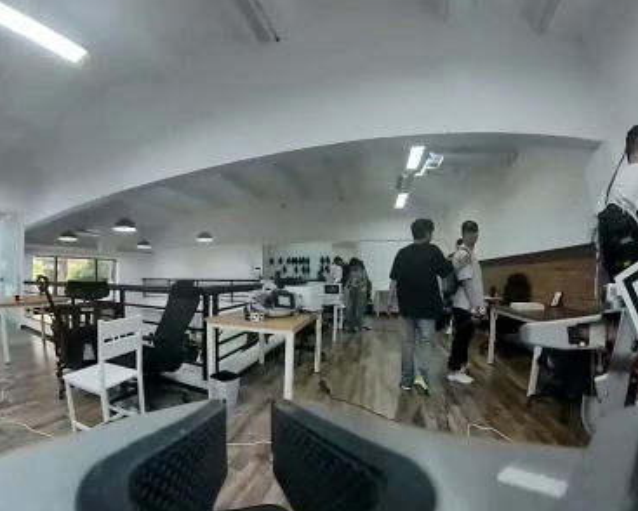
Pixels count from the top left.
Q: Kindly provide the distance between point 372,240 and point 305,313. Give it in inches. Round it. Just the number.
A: 169
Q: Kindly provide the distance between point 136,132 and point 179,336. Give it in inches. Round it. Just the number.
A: 101
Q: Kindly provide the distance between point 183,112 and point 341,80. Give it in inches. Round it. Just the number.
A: 66
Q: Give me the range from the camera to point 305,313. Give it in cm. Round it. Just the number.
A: 256
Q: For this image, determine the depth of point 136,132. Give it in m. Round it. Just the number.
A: 2.56
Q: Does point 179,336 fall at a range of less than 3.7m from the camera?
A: Yes
